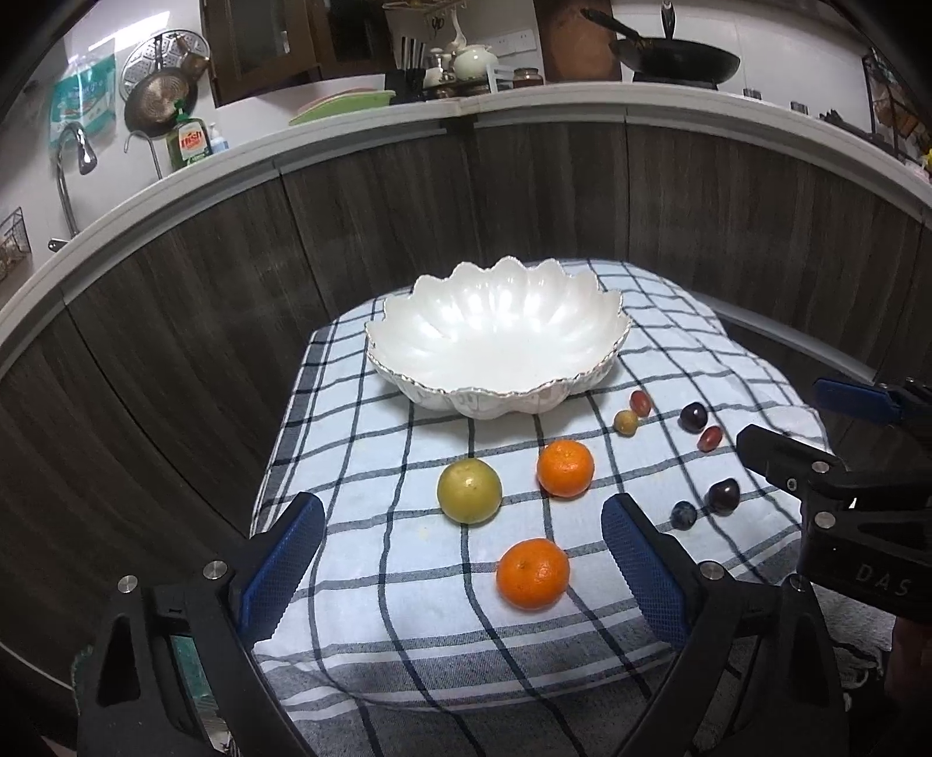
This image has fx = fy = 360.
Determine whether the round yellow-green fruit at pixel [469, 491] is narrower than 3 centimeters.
no

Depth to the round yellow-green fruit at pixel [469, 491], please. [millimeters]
about 242 millimeters

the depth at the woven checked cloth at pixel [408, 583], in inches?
about 9 inches

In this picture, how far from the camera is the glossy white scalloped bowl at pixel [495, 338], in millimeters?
about 440 millimeters

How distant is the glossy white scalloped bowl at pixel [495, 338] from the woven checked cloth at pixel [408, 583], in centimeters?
about 30 centimeters

